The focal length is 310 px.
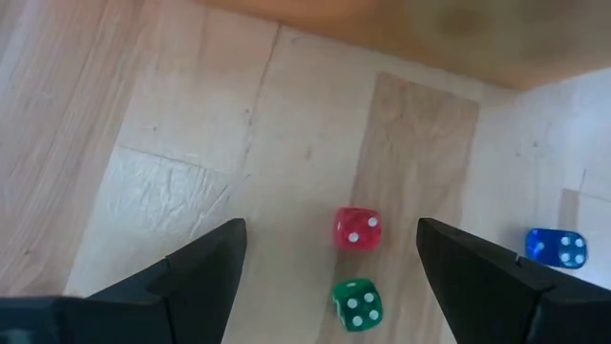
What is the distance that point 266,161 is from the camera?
11.5cm

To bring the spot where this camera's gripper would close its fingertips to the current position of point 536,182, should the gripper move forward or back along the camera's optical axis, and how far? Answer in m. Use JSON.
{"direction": "forward", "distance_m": 0.020}

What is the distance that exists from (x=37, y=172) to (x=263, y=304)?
89mm

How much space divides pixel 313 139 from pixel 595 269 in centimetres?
13.1

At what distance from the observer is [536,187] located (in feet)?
0.424

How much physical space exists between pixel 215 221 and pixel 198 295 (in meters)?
0.044

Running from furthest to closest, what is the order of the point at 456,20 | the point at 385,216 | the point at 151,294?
the point at 385,216 → the point at 456,20 → the point at 151,294

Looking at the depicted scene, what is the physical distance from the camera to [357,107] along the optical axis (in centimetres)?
12.2

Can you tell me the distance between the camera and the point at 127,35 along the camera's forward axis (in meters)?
0.113

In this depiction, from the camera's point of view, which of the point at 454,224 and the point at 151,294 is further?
the point at 454,224

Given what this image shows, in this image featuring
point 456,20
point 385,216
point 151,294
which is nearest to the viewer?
point 151,294

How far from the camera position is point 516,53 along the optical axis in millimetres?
109

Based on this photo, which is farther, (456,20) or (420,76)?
(420,76)

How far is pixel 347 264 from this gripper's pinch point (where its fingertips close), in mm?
16

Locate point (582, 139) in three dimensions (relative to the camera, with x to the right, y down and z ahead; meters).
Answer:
(0.121, -0.016, 0.135)

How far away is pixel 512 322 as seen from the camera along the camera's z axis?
6.6cm

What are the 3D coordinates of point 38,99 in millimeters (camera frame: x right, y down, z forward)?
(-94, -26, 107)

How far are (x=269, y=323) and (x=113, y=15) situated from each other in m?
0.126

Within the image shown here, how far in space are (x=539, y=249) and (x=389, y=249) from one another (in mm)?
59

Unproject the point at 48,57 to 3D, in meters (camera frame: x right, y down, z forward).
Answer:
(-0.092, -0.042, 0.109)

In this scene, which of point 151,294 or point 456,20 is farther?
point 456,20

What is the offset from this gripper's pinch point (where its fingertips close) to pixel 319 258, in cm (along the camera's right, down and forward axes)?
(-0.6, 1.2, 0.4)

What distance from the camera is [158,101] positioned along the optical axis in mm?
112

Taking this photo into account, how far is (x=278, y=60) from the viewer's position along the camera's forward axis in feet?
0.394

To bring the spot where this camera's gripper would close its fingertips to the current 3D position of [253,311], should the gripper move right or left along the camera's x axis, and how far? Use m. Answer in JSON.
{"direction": "left", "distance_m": 0.029}

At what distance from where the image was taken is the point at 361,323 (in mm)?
100

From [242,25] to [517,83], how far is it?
0.115 metres
